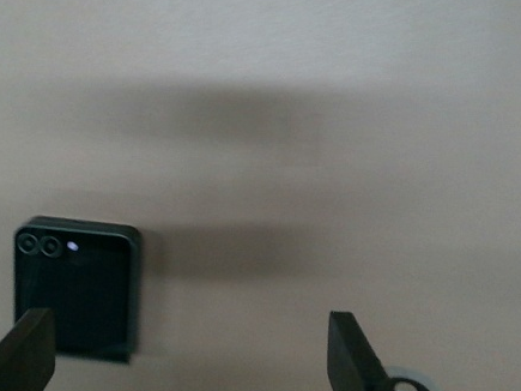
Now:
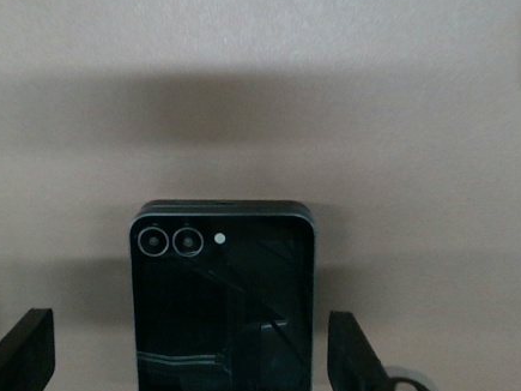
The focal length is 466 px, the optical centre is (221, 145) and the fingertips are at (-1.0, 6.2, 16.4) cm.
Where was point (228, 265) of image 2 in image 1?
[73, 264]
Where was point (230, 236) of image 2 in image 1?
[79, 245]
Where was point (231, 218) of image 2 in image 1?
[77, 233]
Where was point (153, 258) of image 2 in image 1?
[27, 254]
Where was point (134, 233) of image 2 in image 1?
[16, 236]
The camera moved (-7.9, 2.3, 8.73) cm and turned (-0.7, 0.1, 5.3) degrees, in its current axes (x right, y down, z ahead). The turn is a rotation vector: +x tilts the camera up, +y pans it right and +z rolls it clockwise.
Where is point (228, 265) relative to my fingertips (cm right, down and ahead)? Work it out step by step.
In image 1: (73, 264)
Lens distortion: small
Without the rotation = (73, 264) rotated by (0.7, -0.1, -5.3) degrees = (84, 271)
Shift in x = 84 - 228 = -144 px
Pixels from centre = 84 - 221 = -137 px
Depth = (focal length * move right - pixels from centre * move ahead) / shift = (466 * (-7.9) - (-137) * 8.73) / (-144) = (-3681.4 - (-1196.01)) / (-144) = -2485.39 / (-144) = 17.3 cm
Right of the camera = (x - centre x) * depth / focal length = (228 - 221) * 17.3 / 466 = 0.3 cm
Down from the camera = (y - centre y) * depth / focal length = (265 - 145) * 17.3 / 466 = 4.5 cm
From the fingertips = (right, down, depth) - fingertips = (0.3, 4.5, 17.3) - (-1.0, 6.2, 16.4) = (1.3, -1.7, 0.9) cm
Would the fingertips close on that exact spot? maybe
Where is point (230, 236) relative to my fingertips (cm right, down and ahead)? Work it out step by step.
In image 1: (79, 245)
Lens distortion: small
Without the rotation = (79, 245) rotated by (0.7, -0.1, -5.3) degrees = (88, 252)
Shift in x = 88 - 230 = -142 px
Pixels from centre = 88 - 221 = -133 px
Depth = (focal length * move right - pixels from centre * move ahead) / shift = (466 * (-7.9) - (-133) * 8.73) / (-142) = (-3681.4 - (-1161.09)) / (-142) = -2520.31 / (-142) = 17.7 cm
Right of the camera = (x - centre x) * depth / focal length = (230 - 221) * 17.7 / 466 = 0.3 cm
Down from the camera = (y - centre y) * depth / focal length = (236 - 145) * 17.7 / 466 = 3.5 cm
From the fingertips = (right, down, depth) - fingertips = (0.3, 3.5, 17.7) - (-1.0, 6.2, 16.4) = (1.3, -2.7, 1.3) cm
Would the fingertips close on that exact spot? no
